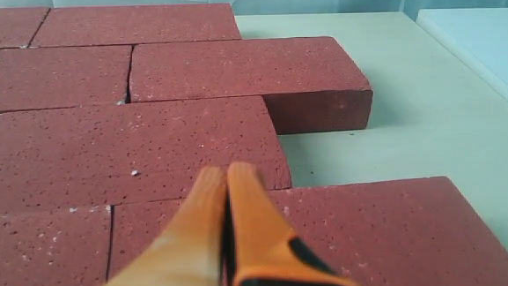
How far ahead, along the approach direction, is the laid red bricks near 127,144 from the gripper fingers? 204 mm ahead.
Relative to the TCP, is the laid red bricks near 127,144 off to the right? no
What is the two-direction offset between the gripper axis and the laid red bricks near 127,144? It's 80 mm left and 93 mm down in the gripper's frame.
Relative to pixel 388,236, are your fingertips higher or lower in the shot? The fingertips are higher in the shot.
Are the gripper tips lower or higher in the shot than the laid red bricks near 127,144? In the shot, the gripper tips appear lower than the laid red bricks near 127,144.
